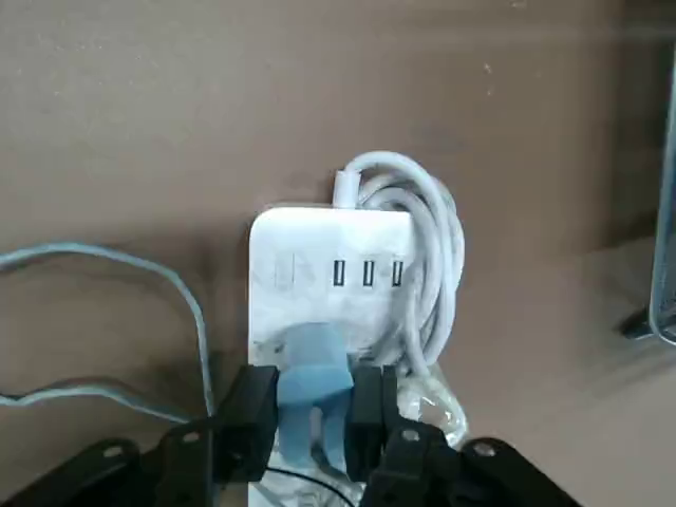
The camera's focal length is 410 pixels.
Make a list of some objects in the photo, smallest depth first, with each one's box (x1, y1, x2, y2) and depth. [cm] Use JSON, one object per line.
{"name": "white power strip", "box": [248, 207, 416, 368], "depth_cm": 18.6}
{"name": "coiled white cable", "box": [333, 151, 467, 445], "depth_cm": 19.8}

